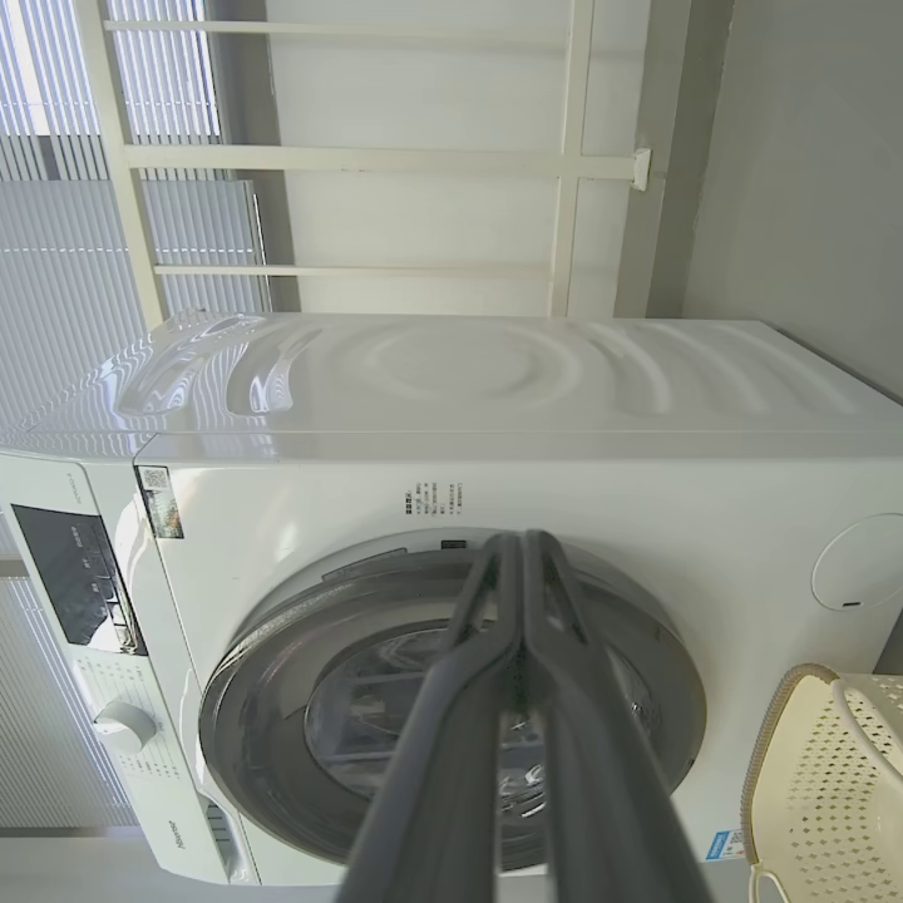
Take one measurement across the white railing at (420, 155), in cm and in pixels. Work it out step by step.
Real size ≈ 87.1 cm
Edges: (108, 163), (647, 150)
Size in the image = √((647 − 108)² + (163 − 150)²) = 539 px
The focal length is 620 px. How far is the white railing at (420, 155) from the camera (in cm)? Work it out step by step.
Depth = focal length × real size ÷ size in the image = 620 × 87.1 ÷ 539 = 100.2 cm
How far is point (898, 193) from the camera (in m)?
0.61
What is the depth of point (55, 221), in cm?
110.9
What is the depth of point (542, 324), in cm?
73.9
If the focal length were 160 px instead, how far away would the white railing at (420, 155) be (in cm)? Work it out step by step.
Depth = focal length × real size ÷ size in the image = 160 × 87.1 ÷ 539 = 25.9 cm
